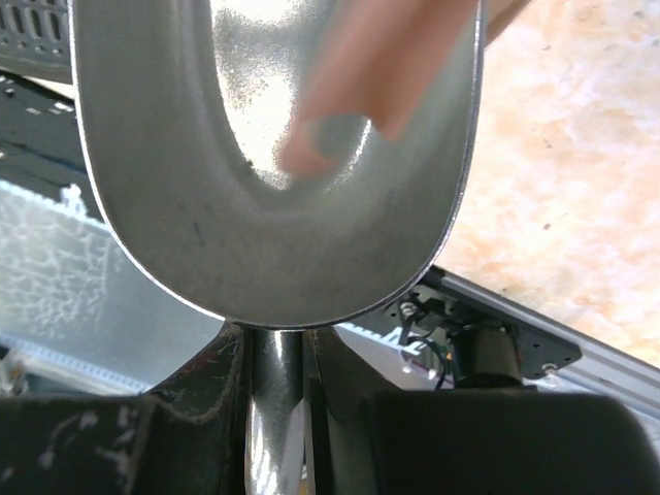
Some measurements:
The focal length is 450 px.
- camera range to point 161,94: 11.3 cm.
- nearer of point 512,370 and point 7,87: Point 7,87.
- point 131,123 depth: 10.7 cm.
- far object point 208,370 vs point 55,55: Point 55,55.
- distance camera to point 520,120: 29.8 cm.
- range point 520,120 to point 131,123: 26.3 cm.
